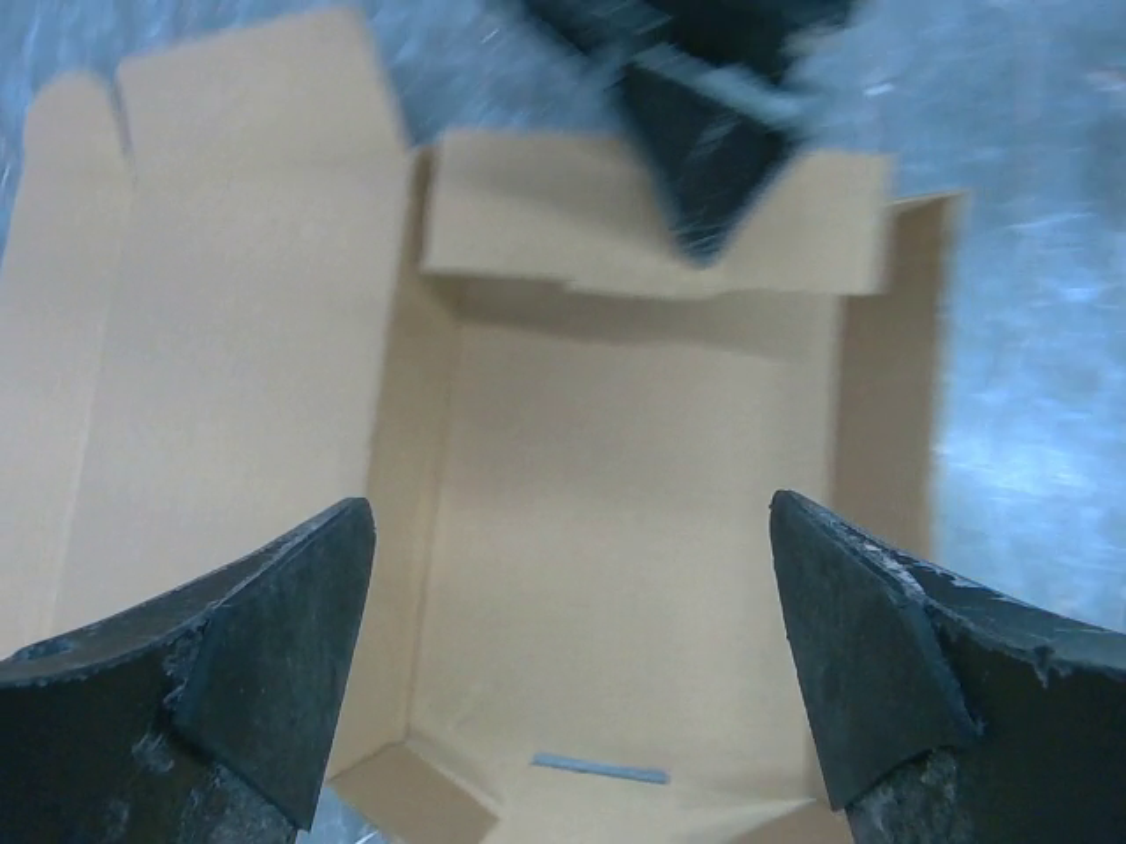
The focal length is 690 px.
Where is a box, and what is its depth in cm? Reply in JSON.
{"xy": [275, 312], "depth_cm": 30.4}
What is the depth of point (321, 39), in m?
0.297
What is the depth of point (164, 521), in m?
0.330
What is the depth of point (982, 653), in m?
0.070
